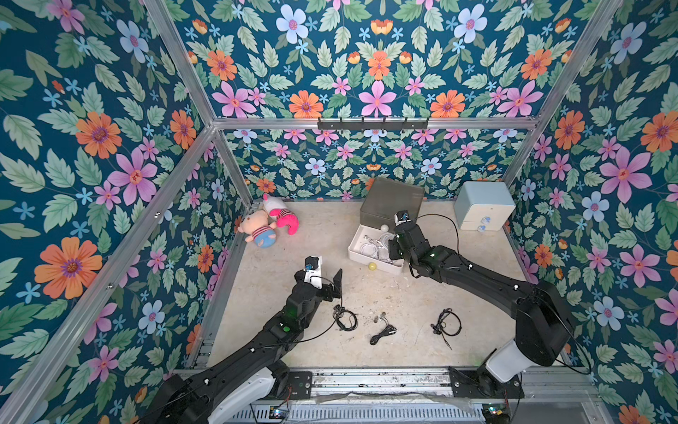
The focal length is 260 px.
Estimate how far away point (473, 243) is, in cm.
108.7
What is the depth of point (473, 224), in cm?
107.7
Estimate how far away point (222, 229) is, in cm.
106.6
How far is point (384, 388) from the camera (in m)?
0.752
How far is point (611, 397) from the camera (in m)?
0.706
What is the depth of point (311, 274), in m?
0.699
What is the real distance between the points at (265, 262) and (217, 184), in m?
0.367
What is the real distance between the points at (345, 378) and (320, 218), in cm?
63.9
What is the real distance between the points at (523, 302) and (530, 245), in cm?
69.5
